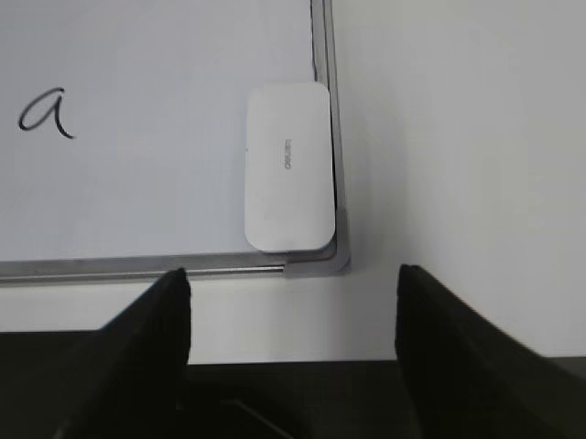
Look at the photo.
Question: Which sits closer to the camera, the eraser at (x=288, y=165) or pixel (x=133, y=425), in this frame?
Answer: Pixel (x=133, y=425)

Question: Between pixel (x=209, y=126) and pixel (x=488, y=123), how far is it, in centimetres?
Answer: 22.4 centimetres

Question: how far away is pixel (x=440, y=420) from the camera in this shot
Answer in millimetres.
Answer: 93 millimetres

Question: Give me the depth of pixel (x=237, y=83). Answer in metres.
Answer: 0.383 metres

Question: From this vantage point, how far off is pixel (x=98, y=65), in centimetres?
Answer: 40.2 centimetres

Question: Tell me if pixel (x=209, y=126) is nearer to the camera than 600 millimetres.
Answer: Yes

